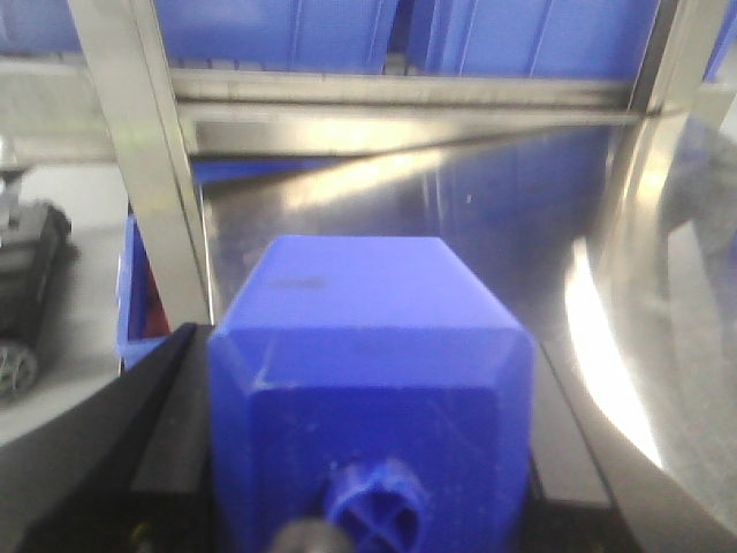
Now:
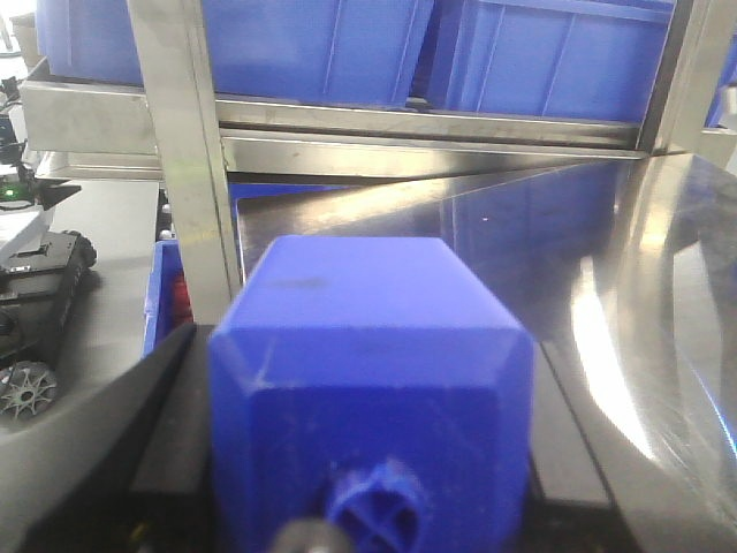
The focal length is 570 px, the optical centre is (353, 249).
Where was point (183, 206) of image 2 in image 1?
[142, 192]
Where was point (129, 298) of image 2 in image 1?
[108, 270]
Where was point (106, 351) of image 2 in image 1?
[87, 325]
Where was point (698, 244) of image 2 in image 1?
[693, 223]
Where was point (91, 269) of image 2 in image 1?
[67, 240]
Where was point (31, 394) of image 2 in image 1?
[12, 374]
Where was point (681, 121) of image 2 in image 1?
[677, 78]
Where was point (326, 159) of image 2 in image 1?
[297, 134]
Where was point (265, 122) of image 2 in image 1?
[227, 94]
